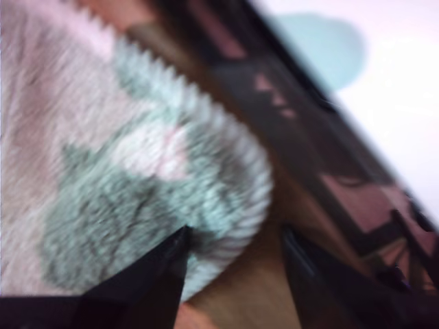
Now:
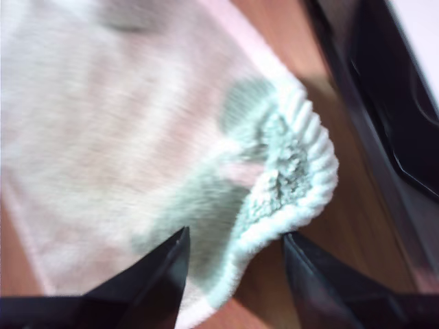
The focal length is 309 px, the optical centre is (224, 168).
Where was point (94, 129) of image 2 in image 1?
out of view
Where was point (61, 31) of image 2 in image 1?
out of view
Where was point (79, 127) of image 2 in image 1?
out of view
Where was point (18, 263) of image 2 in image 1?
out of view
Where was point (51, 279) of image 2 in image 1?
out of view
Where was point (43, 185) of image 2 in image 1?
out of view
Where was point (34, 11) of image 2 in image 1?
out of view
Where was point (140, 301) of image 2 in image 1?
on the gripper
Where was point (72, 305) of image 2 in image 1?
on the gripper
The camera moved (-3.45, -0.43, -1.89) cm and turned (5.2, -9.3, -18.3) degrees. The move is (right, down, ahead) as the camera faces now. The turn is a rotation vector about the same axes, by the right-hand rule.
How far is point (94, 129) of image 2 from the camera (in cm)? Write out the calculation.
In image 1: out of view, so can't triangulate
Depth by eye ≈ 22.1 cm
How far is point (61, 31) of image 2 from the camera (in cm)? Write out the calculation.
In image 1: out of view, so can't triangulate
Depth by eye ≈ 22.8 cm
